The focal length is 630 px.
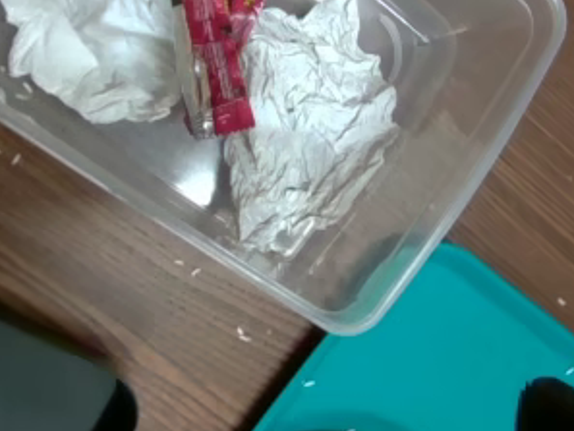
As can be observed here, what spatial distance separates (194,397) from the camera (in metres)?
0.380

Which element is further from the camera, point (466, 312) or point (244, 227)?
point (466, 312)

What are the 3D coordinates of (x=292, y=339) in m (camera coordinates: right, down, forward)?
(0.002, 0.076, 0.394)

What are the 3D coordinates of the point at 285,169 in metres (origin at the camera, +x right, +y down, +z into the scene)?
(-0.002, -0.026, 0.351)

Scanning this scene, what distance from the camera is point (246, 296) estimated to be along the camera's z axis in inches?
14.99

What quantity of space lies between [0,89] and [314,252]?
19.6cm

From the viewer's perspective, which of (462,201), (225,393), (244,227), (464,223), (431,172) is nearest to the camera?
(462,201)

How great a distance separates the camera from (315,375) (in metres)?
0.399

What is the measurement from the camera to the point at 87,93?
0.309 metres

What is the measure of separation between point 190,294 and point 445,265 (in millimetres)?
163

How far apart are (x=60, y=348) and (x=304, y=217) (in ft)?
0.513

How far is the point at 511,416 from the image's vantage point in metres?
0.446

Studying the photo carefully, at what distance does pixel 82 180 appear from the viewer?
1.123 ft

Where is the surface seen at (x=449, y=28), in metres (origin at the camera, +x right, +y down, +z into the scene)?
(0.094, -0.111, 0.375)

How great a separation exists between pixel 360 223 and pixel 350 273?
0.044 metres

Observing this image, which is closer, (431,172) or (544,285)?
(431,172)

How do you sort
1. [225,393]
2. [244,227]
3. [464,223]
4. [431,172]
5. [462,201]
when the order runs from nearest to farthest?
1. [462,201]
2. [431,172]
3. [244,227]
4. [225,393]
5. [464,223]

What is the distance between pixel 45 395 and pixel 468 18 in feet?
1.043

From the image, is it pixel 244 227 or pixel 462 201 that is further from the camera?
pixel 244 227

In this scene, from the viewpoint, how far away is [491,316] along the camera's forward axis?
1.409ft

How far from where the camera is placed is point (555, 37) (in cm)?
29.7

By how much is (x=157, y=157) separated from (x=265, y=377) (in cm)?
15.1

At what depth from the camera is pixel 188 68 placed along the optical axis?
298 mm
